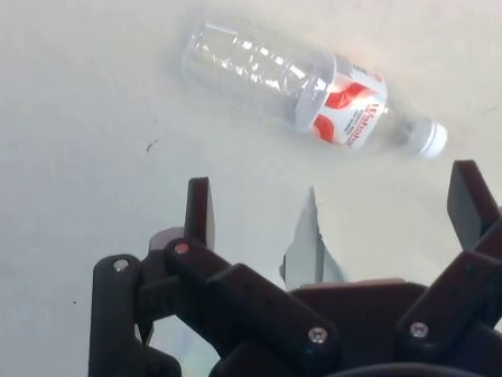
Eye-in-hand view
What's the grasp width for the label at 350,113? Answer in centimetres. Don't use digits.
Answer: five centimetres
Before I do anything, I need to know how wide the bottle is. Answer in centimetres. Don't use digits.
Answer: six centimetres
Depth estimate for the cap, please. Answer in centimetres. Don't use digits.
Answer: fifty-seven centimetres
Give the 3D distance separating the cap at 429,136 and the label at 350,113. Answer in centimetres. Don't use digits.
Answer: eight centimetres
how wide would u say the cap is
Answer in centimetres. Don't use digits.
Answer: three centimetres
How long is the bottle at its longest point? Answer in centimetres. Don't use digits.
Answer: twenty-three centimetres
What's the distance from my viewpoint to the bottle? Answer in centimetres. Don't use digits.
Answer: fifty-four centimetres
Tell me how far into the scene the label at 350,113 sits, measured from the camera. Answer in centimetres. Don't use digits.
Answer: fifty-three centimetres
